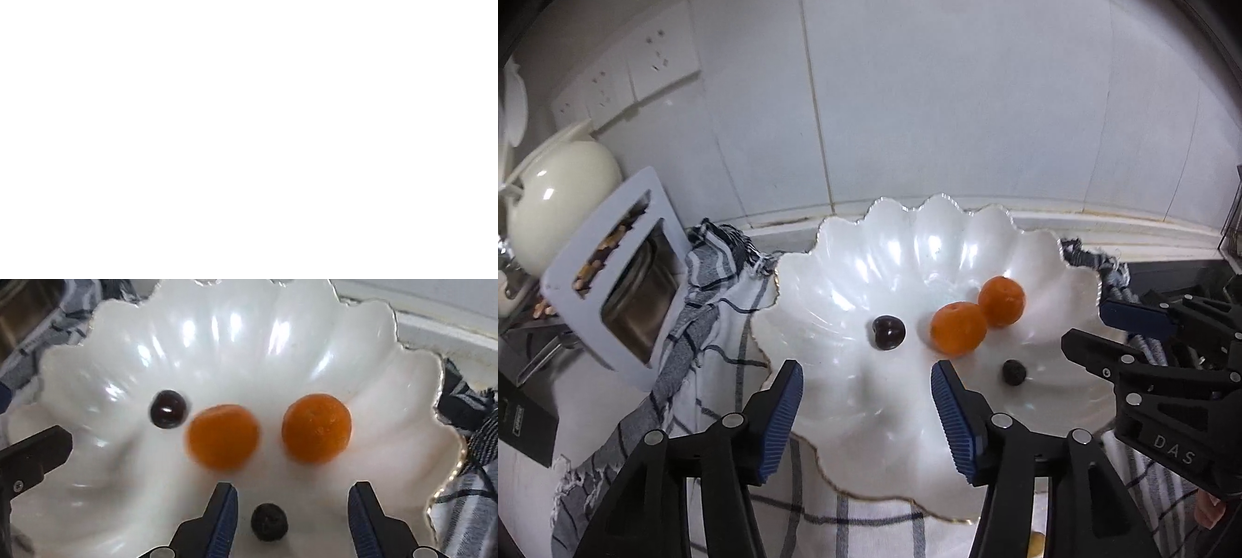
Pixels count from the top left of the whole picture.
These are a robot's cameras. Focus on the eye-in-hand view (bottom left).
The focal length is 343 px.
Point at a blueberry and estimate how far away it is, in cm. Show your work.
Location: (270, 520)
Edge pixels: (250, 527), (286, 517)
Size in pixels = √((286 - 250)² + (527 - 517)²) = 37 px
True size ≈ 2.2 cm
Depth = focal length × true size / size in pixels = 343 × 2.2 / 37 = 20.4 cm
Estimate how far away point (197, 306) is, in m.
0.275
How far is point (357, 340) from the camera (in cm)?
25.3
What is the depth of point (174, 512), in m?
0.205
